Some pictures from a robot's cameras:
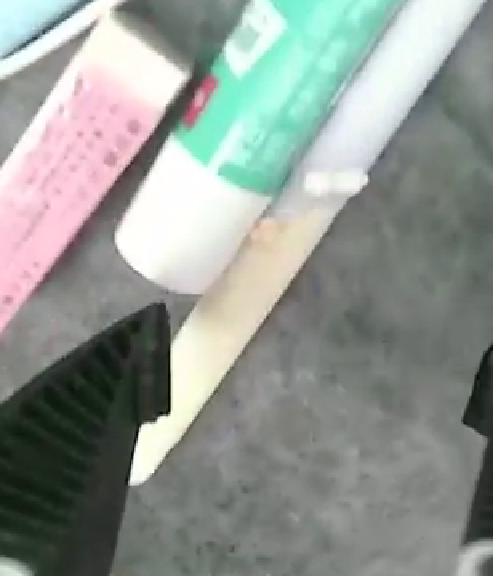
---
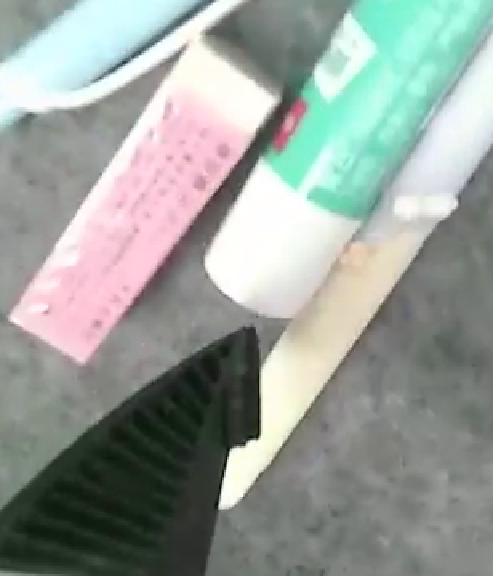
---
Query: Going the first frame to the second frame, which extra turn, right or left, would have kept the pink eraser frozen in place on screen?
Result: right
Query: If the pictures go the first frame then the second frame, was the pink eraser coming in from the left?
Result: yes
